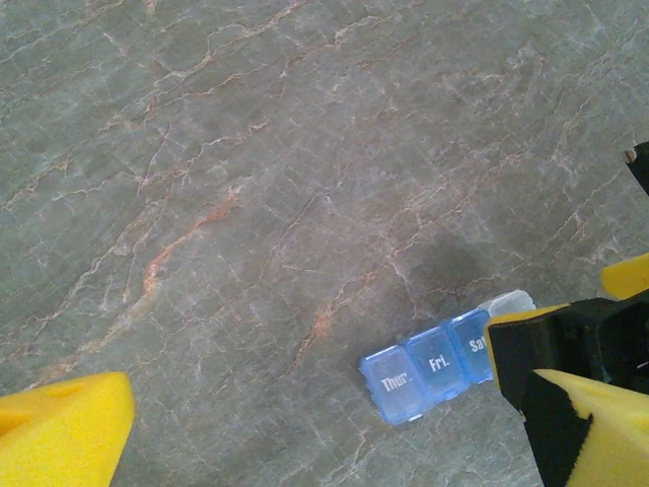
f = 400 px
the spot at (392, 397) distance from lens - 236 millimetres
the spot at (443, 194) distance from lens - 278 millimetres
the spot at (301, 17) distance from lens - 294 millimetres
the spot at (210, 229) distance from lens - 262 millimetres
the spot at (159, 149) distance from lens - 269 millimetres
the spot at (347, 428) distance from lens - 247 millimetres
point-to-point distance the spot at (310, 80)–the spot at (392, 397) - 220 millimetres
lens-to-spot at (310, 80) distance - 286 millimetres
